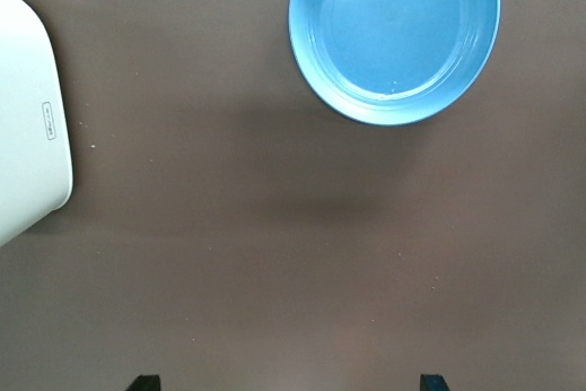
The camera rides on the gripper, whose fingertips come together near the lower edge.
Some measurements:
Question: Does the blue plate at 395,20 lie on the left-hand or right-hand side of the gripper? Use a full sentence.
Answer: Relative to my fingers, the blue plate at 395,20 is on my right.

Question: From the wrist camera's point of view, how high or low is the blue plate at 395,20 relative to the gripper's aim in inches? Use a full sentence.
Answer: The up/down offset of the blue plate at 395,20 from the tool axis, in the gripper frame, is 9.2 inches up.

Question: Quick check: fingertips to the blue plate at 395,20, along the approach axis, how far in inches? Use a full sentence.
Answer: The approach depth from the fingertips to the blue plate at 395,20 is about 11.2 inches.

